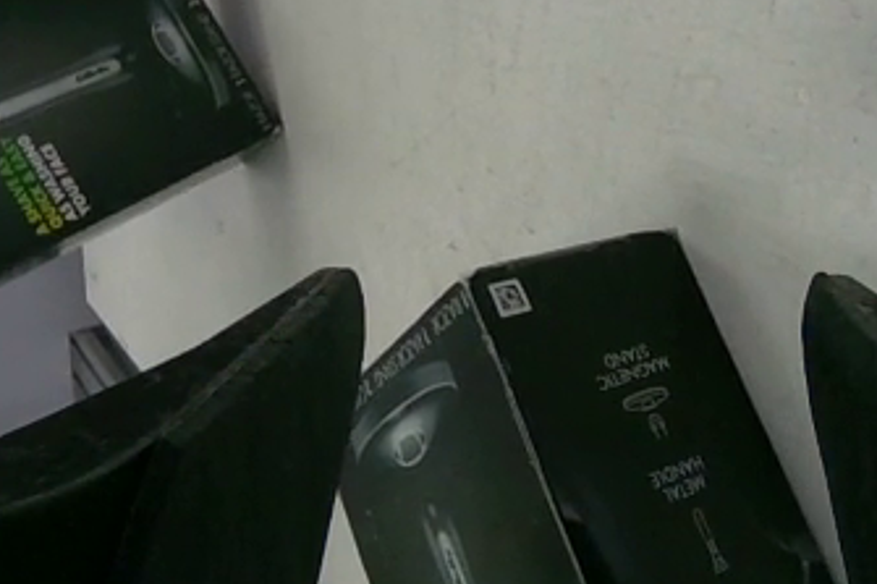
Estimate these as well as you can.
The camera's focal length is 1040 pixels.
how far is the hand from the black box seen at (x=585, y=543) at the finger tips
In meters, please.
~0.061 m
